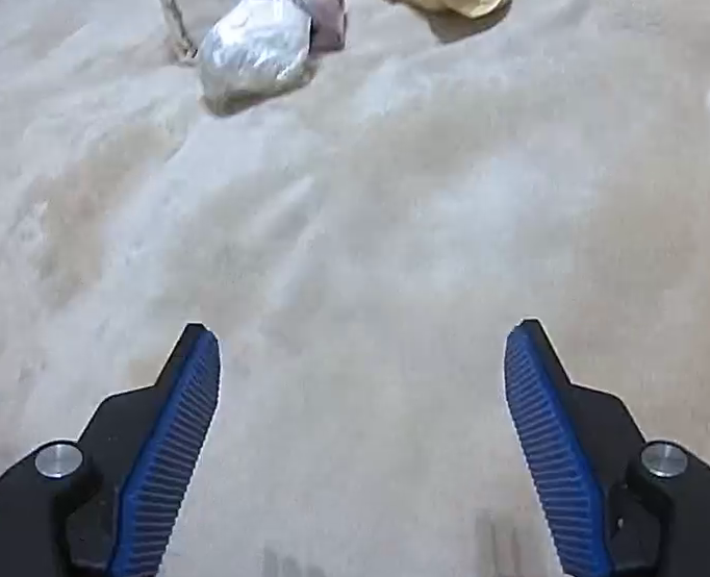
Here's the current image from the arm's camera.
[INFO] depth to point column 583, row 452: 82 millimetres
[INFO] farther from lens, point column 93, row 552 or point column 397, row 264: Point column 397, row 264
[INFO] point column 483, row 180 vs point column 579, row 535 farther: Point column 483, row 180
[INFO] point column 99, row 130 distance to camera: 326 millimetres
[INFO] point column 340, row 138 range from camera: 277 millimetres
